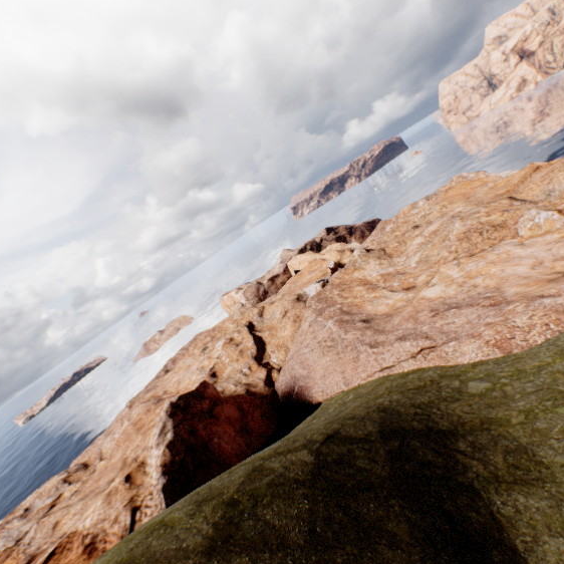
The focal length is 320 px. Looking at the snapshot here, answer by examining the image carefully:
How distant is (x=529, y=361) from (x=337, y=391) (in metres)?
15.3

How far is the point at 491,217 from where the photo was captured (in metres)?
31.8

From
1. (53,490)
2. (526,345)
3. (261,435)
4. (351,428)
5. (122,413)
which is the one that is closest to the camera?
(351,428)

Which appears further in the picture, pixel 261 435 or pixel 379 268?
pixel 379 268

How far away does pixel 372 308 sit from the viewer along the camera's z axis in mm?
33911

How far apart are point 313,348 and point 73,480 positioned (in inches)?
1235

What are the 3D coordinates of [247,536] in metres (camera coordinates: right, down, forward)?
(-0.84, 6.32, 8.31)

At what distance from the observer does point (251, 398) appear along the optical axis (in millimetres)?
31618

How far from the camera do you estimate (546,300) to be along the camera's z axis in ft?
60.9

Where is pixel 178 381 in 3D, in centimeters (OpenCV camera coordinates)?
(-1610, 1552, 5143)

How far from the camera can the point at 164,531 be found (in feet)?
30.4

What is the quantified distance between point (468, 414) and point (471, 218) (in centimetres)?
2689

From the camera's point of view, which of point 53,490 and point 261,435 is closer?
point 261,435

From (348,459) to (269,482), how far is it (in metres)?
2.84

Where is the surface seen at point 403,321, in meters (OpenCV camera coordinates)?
(10.37, 3.34, 26.99)

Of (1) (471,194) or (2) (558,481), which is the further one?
(1) (471,194)

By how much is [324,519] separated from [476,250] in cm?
3055

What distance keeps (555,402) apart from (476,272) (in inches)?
644

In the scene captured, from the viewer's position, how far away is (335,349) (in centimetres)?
3209

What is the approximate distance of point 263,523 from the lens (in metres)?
8.71

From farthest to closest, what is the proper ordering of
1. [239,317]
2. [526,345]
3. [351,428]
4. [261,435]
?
[239,317]
[261,435]
[526,345]
[351,428]

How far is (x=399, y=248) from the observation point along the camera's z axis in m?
45.8

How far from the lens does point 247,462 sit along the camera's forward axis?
13781 mm
